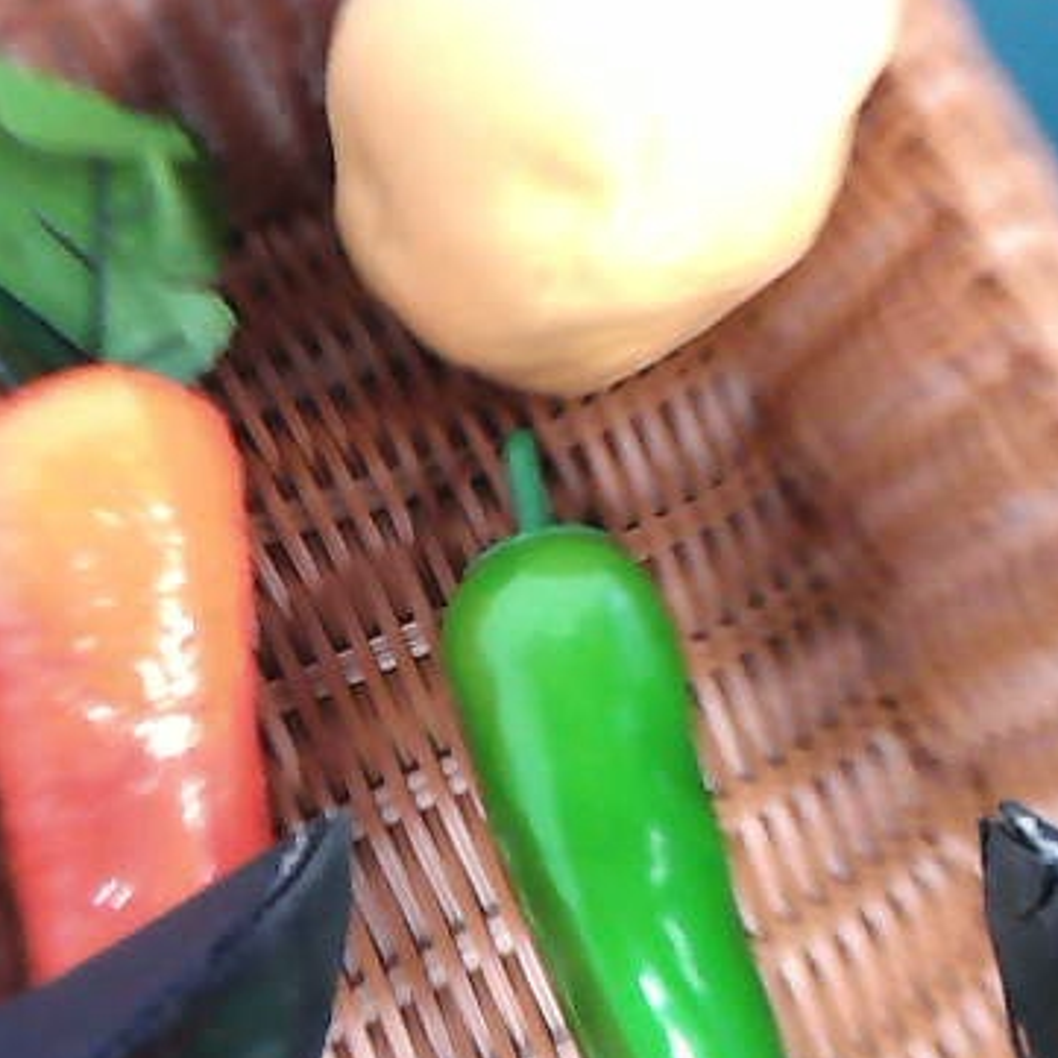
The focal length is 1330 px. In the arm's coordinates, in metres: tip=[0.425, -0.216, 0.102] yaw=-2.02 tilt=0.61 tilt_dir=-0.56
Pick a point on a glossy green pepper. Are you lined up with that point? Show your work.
Glossy green pepper: pixel (611, 877)
Spot straight below the gripper: (646, 871)
Gap right in the image ~ -0.004 m
Gap up in the image ~ 0.000 m
Image right, in the arm's axes = (cos(yaw), sin(yaw)) = (cos(-2.02), sin(-2.02)) = (-0.434, -0.901)
Image up, in the arm's axes = (-sin(yaw), cos(yaw)) = (0.901, -0.434)
Move = gap right * image right + gap up * image up = -0.004 * (-0.434, -0.901) + 0.000 * (0.901, -0.434) = (0.002, 0.004) m
Target = tip + move = (0.425, -0.216) + (0.002, 0.004) = (0.427, -0.212) m
Distance to move = sqrt(0.002**2 + 0.004**2) = 0.004 m
Lined up (within 0.02 m)? 0.004 < 0.02, so yes
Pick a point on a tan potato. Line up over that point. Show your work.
Tan potato: pixel (590, 101)
Spot straight below the gripper: (646, 871)
Gap right in the image ~ -0.009 m
Gap up in the image ~ 0.087 m
Image right, in the arm's axes = (cos(yaw), sin(yaw)) = (cos(-2.02), sin(-2.02)) = (-0.434, -0.901)
Image up, in the arm's axes = (-sin(yaw), cos(yaw)) = (0.901, -0.434)
Move = gap right * image right + gap up * image up = -0.009 * (-0.434, -0.901) + 0.087 * (0.901, -0.434) = (0.082, -0.030) m
Target = tip + move = (0.425, -0.216) + (0.082, -0.030) = (0.507, -0.246) m
Distance to move = sqrt(0.082**2 + (-0.030)**2) = 0.087 m
Lined up before moving (within 0.02 m)? 0.087 >= 0.02, so no
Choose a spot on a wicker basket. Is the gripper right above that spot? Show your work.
Wicker basket: pixel (1003, 526)
Spot straight below the gripper: (646, 871)
Gap right in the image ~ 0.051 m
Gap up in the image ~ 0.048 m
Image right, in the arm's axes = (cos(yaw), sin(yaw)) = (cos(-2.02), sin(-2.02)) = (-0.434, -0.901)
Image up, in the arm's axes = (-sin(yaw), cos(yaw)) = (0.901, -0.434)
Move = gap right * image right + gap up * image up = 0.051 * (-0.434, -0.901) + 0.048 * (0.901, -0.434) = (0.021, -0.067) m
Target = tip + move = (0.425, -0.216) + (0.021, -0.067) = (0.446, -0.283) m
Distance to move = sqrt(0.021**2 + (-0.067)**2) = 0.070 m
Lined up (within 0.02 m)? 0.070 >= 0.02, so no
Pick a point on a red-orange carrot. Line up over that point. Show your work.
Red-orange carrot: pixel (98, 613)
Spot straight below the gripper: (646, 871)
Gap right in the image ~ -0.071 m
Gap up in the image ~ 0.034 m
Image right, in the arm's axes = (cos(yaw), sin(yaw)) = (cos(-2.02), sin(-2.02)) = (-0.434, -0.901)
Image up, in the arm's axes = (-sin(yaw), cos(yaw)) = (0.901, -0.434)
Move = gap right * image right + gap up * image up = -0.071 * (-0.434, -0.901) + 0.034 * (0.901, -0.434) = (0.061, 0.049) m
Target = tip + move = (0.425, -0.216) + (0.061, 0.049) = (0.486, -0.167) m
Distance to move = sqrt(0.061**2 + 0.049**2) = 0.078 m
Lined up before moving (within 0.02 m)? 0.078 >= 0.02, so no
